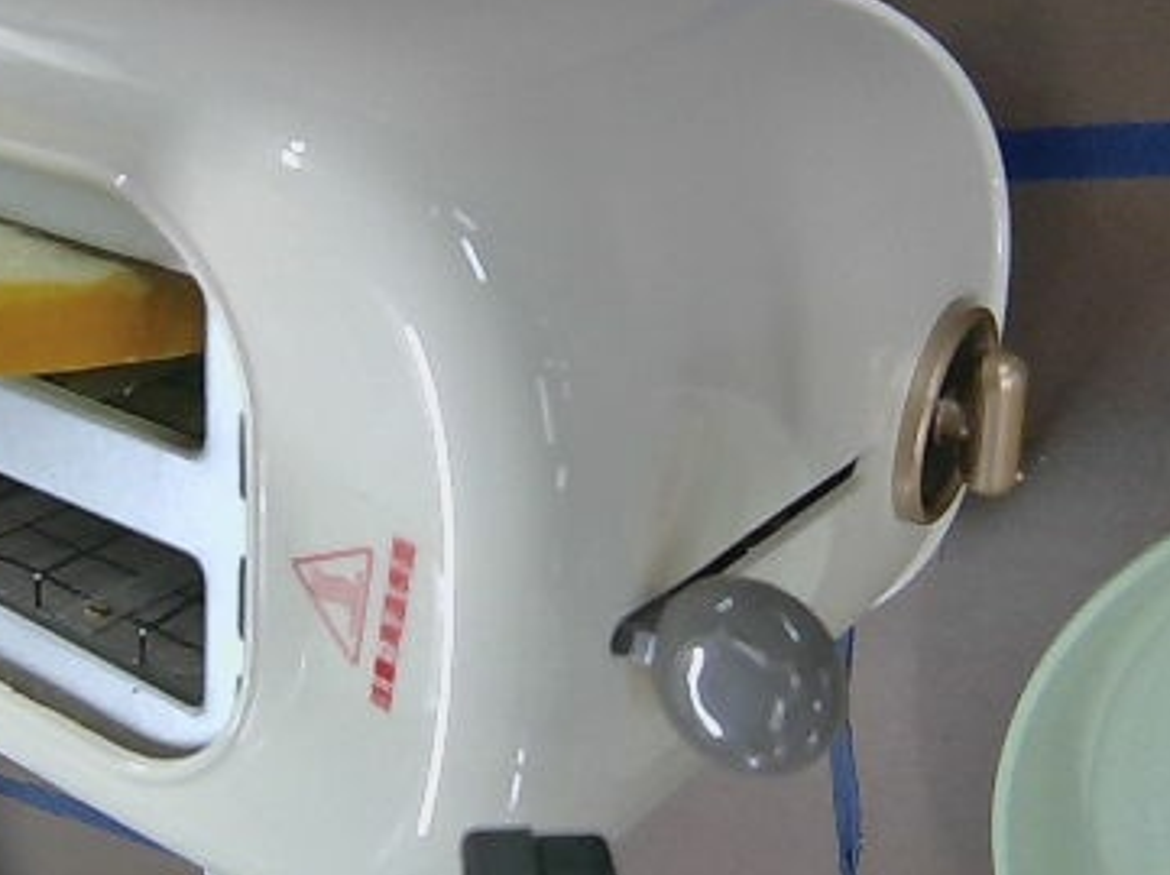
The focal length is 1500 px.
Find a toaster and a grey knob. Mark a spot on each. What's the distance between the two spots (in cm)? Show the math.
Toaster: pixel (594, 251), depth: about 18.7 cm
Grey knob: pixel (747, 665), depth: about 17.4 cm
Offset in the image plane: about 5.2 cm
Depth offset = 18.7 - 17.4 = 1.3 cm
Total distance = sqrt(offset in the image plane^2 + depth offset^2) = sqrt(5.2^2 + 1.3^2) = 5.4 cm
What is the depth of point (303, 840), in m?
0.21
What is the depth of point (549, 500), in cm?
17.4
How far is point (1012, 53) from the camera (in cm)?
28.1
